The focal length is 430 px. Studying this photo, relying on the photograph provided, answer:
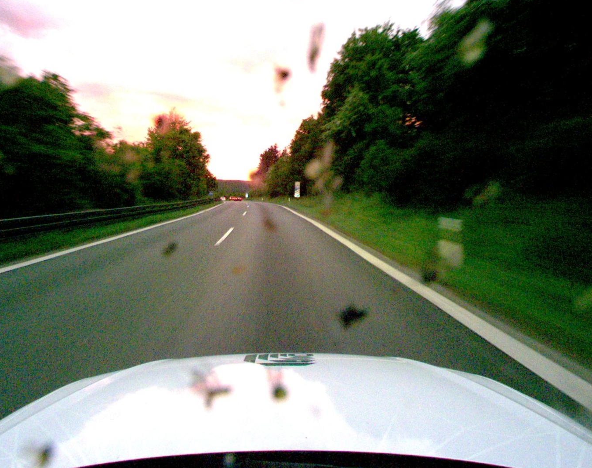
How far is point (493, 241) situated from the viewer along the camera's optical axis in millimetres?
9116

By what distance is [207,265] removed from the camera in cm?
913

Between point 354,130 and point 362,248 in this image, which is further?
point 354,130

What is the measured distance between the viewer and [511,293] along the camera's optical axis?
19.0ft

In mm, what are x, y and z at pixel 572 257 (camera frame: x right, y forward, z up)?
(4202, 6831, -329)

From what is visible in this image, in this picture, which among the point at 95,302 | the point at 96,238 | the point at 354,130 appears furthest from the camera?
the point at 354,130

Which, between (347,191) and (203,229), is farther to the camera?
(347,191)

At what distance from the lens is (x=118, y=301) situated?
6172 millimetres

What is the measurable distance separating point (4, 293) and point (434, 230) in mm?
9248

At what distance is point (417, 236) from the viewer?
35.0ft

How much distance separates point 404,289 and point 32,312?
5.32 m

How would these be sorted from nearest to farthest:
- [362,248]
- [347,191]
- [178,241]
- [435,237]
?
[435,237] < [362,248] < [178,241] < [347,191]

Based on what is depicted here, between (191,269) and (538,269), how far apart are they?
625 centimetres

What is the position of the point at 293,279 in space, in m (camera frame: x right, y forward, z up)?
(-0.07, 7.66, -0.77)

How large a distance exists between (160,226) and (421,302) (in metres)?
16.9

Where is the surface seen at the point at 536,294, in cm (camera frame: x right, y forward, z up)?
(305, 574, -74)

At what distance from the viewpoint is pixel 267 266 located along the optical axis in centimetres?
896

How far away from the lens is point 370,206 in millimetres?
22221

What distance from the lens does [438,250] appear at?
30.9ft

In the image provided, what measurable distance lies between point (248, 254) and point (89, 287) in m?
4.32

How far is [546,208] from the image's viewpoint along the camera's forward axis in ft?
30.6

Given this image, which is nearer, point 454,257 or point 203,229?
point 454,257

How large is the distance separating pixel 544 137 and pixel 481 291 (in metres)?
6.42
